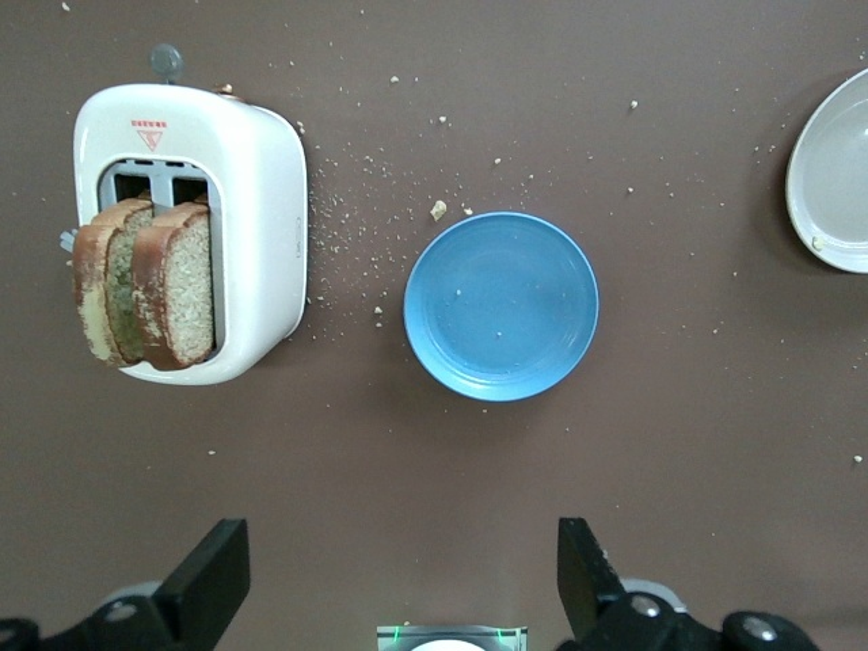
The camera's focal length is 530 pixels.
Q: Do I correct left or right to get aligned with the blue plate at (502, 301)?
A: Looks like right.
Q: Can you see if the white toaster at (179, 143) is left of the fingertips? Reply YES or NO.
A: YES.
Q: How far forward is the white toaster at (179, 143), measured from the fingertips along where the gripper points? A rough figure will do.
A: It's 21 centimeters.
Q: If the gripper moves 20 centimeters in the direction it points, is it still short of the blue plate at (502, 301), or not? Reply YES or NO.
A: YES.
